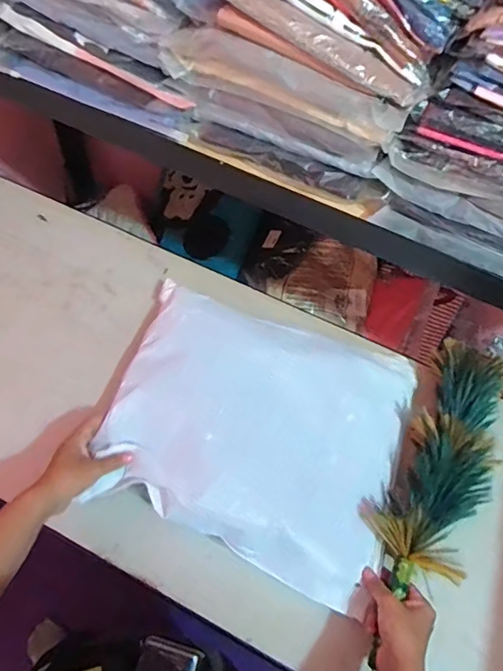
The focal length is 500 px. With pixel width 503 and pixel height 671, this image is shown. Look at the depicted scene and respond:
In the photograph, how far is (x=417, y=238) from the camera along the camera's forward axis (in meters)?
0.64

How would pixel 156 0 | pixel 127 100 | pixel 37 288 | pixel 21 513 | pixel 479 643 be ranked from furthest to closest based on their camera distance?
pixel 37 288 → pixel 127 100 → pixel 156 0 → pixel 479 643 → pixel 21 513

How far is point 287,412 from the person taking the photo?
64.1 centimetres

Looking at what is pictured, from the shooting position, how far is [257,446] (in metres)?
0.61

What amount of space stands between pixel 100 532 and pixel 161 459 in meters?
0.12

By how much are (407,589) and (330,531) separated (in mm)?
103

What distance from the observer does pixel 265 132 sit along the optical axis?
68.8 cm

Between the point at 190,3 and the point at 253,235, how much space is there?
0.60m

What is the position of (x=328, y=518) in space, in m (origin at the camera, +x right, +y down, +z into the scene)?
(0.091, 0.217, 0.592)

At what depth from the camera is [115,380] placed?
0.71 meters

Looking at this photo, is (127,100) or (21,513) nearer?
(21,513)

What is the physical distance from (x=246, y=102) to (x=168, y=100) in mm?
113

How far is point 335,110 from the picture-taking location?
2.056 ft

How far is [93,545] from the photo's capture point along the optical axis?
59.7 centimetres

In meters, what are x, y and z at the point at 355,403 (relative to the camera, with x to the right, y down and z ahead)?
(0.140, 0.092, 0.670)

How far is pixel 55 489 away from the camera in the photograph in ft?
1.71

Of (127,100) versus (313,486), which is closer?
(313,486)

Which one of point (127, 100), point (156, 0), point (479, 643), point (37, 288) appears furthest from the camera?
point (37, 288)

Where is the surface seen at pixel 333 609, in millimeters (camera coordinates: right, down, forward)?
(92, 308, 560)

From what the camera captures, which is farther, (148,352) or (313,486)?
(148,352)

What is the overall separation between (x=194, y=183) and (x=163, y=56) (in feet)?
1.76

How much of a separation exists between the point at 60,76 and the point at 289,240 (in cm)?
62.2

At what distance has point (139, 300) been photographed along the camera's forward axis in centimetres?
78.0
